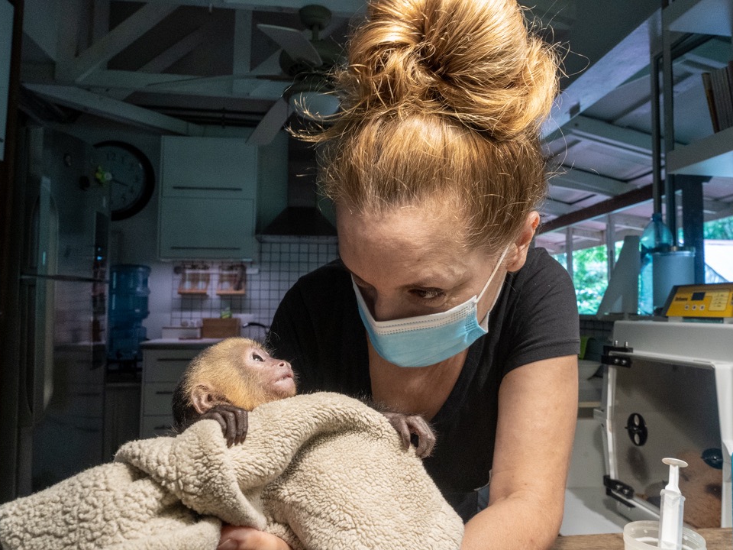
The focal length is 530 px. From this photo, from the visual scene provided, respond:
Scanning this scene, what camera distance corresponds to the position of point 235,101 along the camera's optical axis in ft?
16.9

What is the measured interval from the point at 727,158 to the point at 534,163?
1.02 meters

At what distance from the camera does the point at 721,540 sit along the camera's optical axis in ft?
2.24

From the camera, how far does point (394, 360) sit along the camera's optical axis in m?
0.85

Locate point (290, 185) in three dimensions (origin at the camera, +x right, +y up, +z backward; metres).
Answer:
(-0.78, 0.92, -5.43)

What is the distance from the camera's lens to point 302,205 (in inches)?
209

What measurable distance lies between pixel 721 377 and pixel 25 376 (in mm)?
3167

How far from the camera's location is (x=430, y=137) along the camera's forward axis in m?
0.68

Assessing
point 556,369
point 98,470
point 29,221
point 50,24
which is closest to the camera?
point 98,470

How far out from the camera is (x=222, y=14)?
413 centimetres

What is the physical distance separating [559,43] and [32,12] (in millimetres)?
4024

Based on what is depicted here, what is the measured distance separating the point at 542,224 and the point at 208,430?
70 centimetres

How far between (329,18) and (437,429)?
275 centimetres

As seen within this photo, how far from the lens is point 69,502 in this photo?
465mm

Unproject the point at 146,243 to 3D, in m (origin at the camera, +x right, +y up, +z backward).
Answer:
(-2.16, 0.31, -5.21)

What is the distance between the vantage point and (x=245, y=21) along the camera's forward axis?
158 inches

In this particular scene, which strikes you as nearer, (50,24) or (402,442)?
(402,442)

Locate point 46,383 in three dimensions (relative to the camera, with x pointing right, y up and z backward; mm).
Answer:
(-1794, -610, -2986)

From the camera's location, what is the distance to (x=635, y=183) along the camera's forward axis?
4.92 meters

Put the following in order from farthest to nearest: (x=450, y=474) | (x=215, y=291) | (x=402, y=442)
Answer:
(x=215, y=291)
(x=450, y=474)
(x=402, y=442)

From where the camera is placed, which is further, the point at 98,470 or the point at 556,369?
the point at 556,369

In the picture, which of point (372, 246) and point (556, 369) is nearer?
point (372, 246)

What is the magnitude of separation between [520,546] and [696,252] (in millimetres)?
1902
